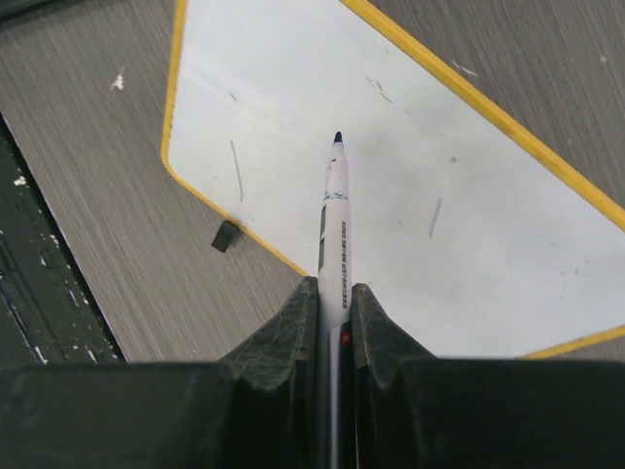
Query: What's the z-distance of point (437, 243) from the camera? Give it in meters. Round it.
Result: approximately 0.25 m
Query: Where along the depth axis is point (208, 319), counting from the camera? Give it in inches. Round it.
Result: approximately 15 in
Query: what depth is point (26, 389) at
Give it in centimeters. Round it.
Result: approximately 4 cm
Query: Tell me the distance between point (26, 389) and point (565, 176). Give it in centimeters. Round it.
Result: approximately 20 cm
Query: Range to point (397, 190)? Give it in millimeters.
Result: approximately 235 mm
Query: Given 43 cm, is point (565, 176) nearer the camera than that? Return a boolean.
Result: true
